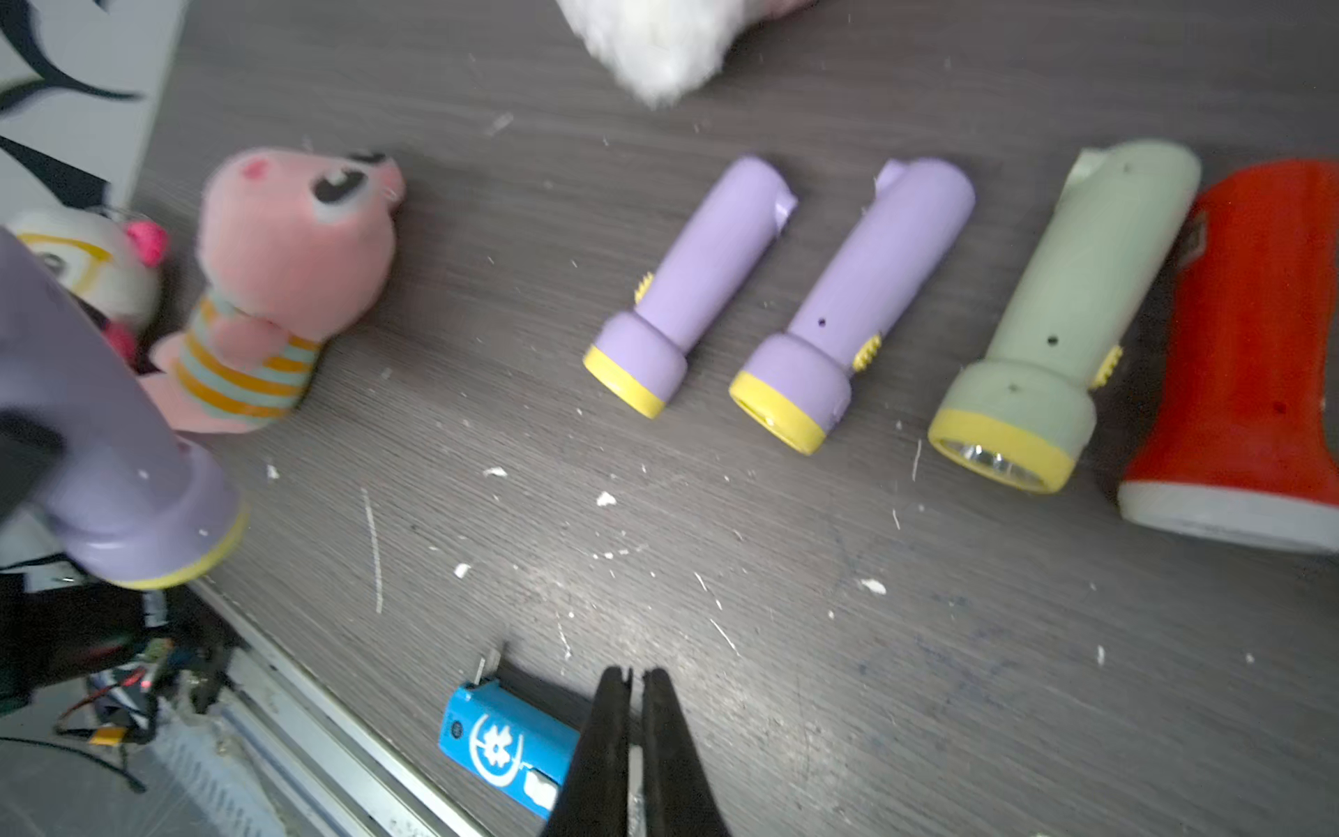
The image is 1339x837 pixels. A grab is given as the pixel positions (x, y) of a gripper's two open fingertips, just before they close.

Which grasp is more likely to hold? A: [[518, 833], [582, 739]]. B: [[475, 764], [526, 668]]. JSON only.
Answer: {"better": "B", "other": "slips"}

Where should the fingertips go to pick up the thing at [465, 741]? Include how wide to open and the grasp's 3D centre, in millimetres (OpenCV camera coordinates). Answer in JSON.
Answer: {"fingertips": [[475, 783], [519, 649]], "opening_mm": 75, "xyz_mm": [-82, 153, 262]}

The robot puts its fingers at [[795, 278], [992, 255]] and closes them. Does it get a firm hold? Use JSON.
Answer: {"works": true}

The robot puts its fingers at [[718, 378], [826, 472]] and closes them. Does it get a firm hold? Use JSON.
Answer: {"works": false, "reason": "off_balance"}

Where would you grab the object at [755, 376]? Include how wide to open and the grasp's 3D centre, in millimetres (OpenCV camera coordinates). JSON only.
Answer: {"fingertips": [[799, 286], [908, 356]], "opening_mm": 56, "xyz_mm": [94, -44, 213]}

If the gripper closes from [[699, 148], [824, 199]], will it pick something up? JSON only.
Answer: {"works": false, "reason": "slips"}

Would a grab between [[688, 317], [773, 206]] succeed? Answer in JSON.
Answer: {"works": false, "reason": "too_narrow"}

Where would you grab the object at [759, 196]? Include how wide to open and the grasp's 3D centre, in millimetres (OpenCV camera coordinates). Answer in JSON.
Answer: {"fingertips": [[638, 278], [757, 333]], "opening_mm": 71, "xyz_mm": [26, -56, 240]}

